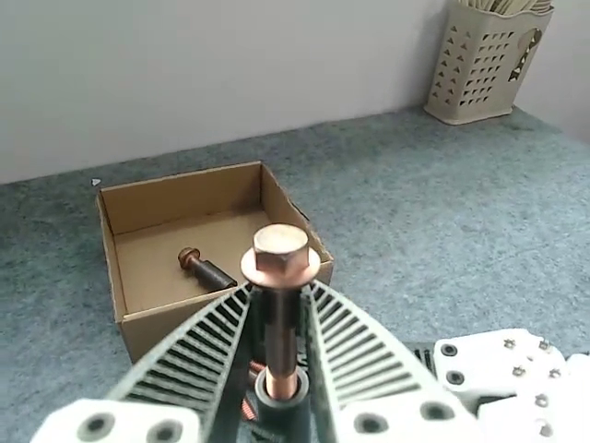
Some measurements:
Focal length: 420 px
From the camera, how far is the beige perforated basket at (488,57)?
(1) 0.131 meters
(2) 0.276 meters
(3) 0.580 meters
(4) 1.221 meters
3
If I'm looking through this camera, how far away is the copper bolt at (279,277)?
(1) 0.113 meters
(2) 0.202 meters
1
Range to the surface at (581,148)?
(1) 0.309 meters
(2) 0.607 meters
2
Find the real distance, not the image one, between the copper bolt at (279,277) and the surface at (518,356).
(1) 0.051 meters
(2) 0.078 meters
2
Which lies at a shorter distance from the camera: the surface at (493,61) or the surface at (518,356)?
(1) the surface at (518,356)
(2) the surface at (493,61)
1
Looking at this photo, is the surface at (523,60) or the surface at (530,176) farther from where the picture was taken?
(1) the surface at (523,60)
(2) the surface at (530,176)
1
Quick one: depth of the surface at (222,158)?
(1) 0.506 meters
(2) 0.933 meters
1
